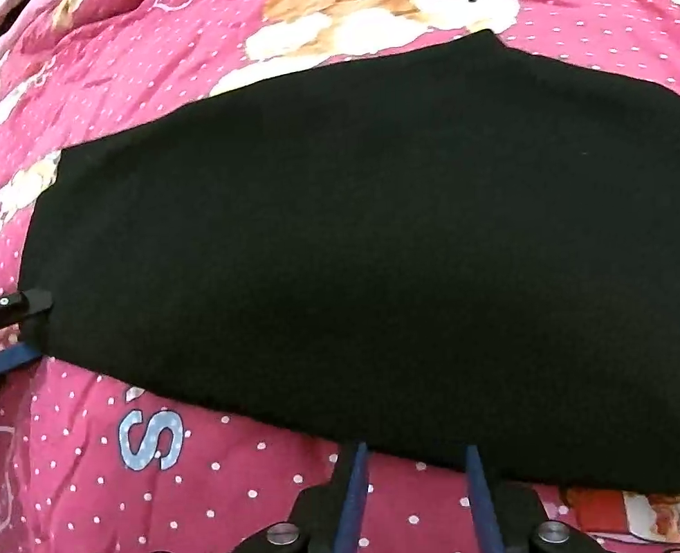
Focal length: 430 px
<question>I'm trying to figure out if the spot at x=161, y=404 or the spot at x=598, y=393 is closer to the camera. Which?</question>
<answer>the spot at x=598, y=393</answer>
